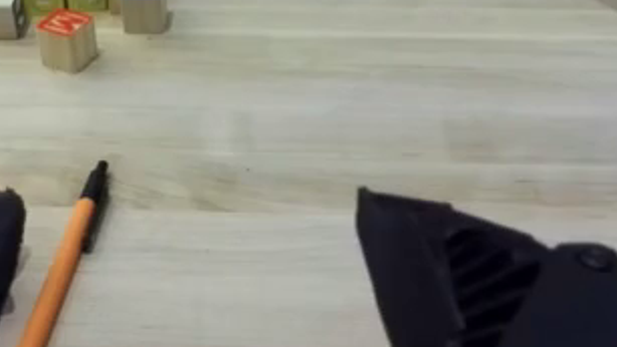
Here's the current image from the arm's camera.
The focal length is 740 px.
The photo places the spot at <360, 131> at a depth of 46 cm.
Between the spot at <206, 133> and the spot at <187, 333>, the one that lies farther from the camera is the spot at <206, 133>.
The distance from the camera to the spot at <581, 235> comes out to 41 cm.
